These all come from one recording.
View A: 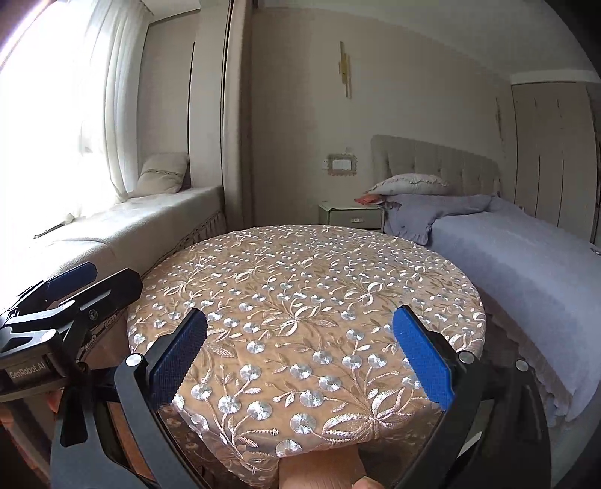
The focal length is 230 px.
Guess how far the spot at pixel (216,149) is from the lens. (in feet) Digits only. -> 4.5
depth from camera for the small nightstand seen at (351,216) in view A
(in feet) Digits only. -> 5.7
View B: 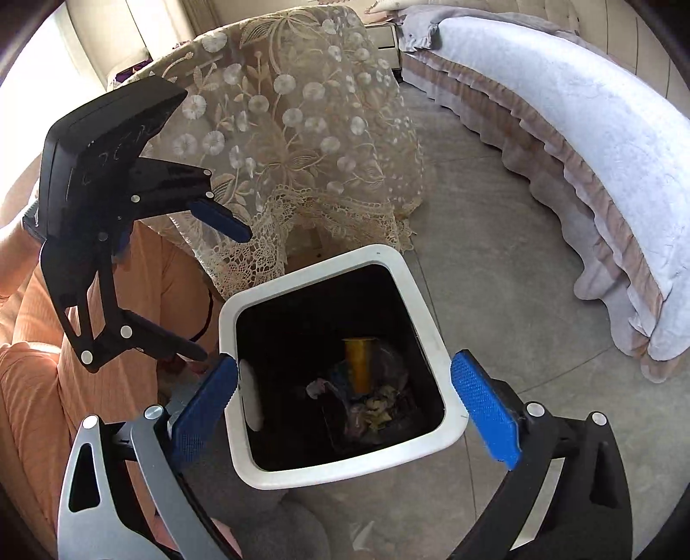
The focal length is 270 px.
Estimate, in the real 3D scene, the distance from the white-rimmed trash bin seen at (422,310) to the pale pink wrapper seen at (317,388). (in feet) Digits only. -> 0.8
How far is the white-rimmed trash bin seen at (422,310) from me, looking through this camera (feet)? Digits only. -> 0.7
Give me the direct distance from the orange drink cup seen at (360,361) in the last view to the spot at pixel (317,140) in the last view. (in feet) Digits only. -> 1.1
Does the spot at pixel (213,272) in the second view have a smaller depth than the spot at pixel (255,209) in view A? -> yes
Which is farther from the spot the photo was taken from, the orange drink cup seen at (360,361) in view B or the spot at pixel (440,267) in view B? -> spot at pixel (440,267) in view B
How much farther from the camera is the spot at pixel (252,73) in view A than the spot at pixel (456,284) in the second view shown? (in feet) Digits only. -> 3.3
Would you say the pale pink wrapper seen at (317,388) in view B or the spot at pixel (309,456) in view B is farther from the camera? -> pale pink wrapper seen at (317,388) in view B
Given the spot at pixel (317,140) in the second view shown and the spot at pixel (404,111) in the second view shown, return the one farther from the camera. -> spot at pixel (404,111) in the second view shown
